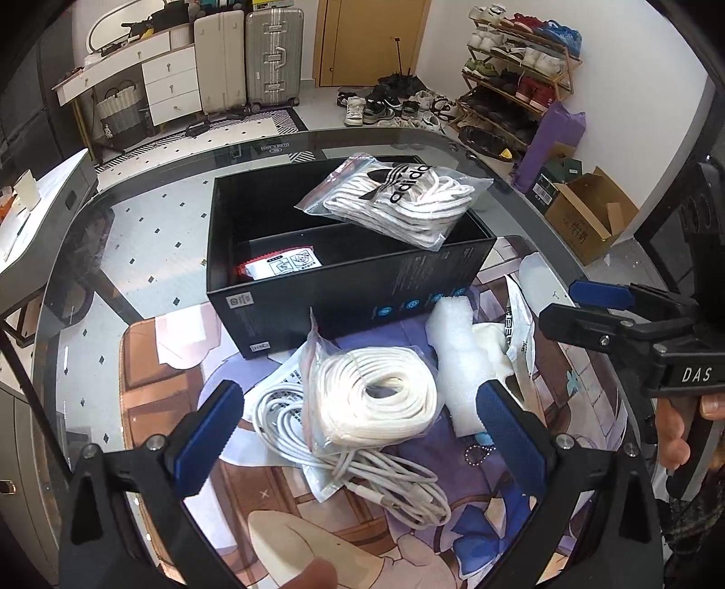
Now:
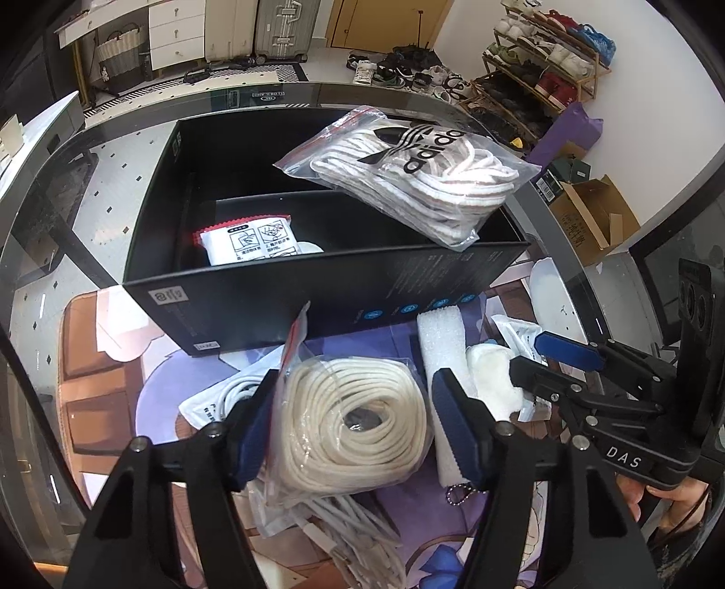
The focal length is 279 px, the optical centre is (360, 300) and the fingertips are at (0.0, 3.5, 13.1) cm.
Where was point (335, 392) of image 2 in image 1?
[356, 372]
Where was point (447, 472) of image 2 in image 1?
[459, 426]
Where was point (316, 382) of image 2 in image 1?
[340, 367]
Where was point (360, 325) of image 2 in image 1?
[376, 322]
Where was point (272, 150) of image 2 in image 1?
[291, 196]
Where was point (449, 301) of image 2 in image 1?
[443, 294]
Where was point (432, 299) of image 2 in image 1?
[429, 294]
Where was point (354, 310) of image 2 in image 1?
[370, 308]
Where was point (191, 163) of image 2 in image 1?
[230, 212]
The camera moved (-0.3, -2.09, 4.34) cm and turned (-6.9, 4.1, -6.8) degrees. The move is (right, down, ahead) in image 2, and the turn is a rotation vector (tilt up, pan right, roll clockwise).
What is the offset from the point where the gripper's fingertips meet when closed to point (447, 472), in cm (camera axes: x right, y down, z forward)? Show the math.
Match in image 1: (459, 426)
Lens distortion: too large to triangulate
Depth ≈ 11.1 cm
Right of the camera ≈ 4.2 cm
Down from the camera ≈ 8.3 cm
From the fingertips = (right, down, depth) - fingertips = (4.2, 8.3, 11.1) - (0.0, 3.5, 13.1) = (4.2, 4.8, -2.0) cm
Between the fingers? no
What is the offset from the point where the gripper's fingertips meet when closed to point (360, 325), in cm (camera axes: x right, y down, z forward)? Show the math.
Match in image 1: (376, 322)
Lens distortion: small
With the camera's turn undone = (376, 322) rotated by (6.9, -4.1, 6.8) degrees = (355, 289)
Disparity in y = 289 - 325 = -36 px
Pixels from centre = 289 - 300 = -11 px
Depth = (focal length * move down - pixels from centre * move ahead) / disparity = (279 * (-2.09) - (-11) * 4.34) / (-36) = (-583.11 - (-47.74)) / (-36) = -535.37 / (-36) = 14.9 cm
Right of the camera = (x - centre x) * depth / focal length = (360 - 360) * 14.9 / 279 = 0.0 cm
Down from the camera = (y - centre y) * depth / focal length = (325 - 300) * 14.9 / 279 = 1.3 cm
From the fingertips = (right, down, depth) - fingertips = (0.0, 1.3, 14.9) - (0.0, 3.5, 13.1) = (0.0, -2.2, 1.8) cm
Between the fingers? no
